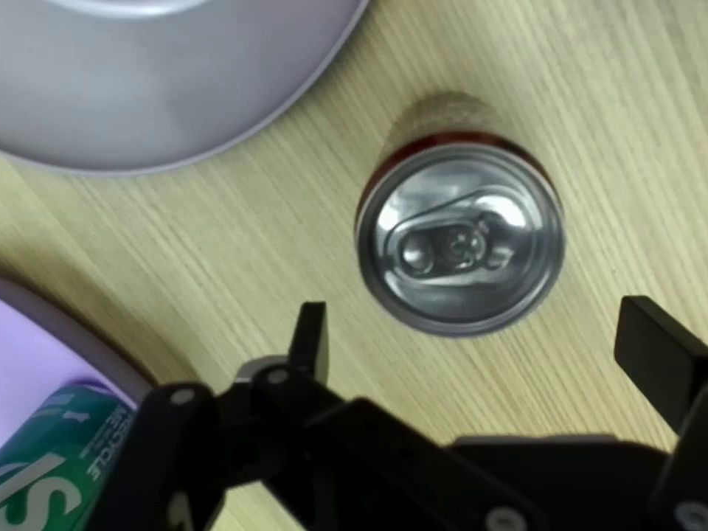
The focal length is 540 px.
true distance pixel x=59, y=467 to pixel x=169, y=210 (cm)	12.4
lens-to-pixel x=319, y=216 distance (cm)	25.3
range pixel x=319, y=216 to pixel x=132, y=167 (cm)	8.6
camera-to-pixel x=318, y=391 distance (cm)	11.1
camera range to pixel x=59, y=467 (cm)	24.1
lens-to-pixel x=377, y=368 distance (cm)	28.1
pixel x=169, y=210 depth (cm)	26.1
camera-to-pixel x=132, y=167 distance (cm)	24.5
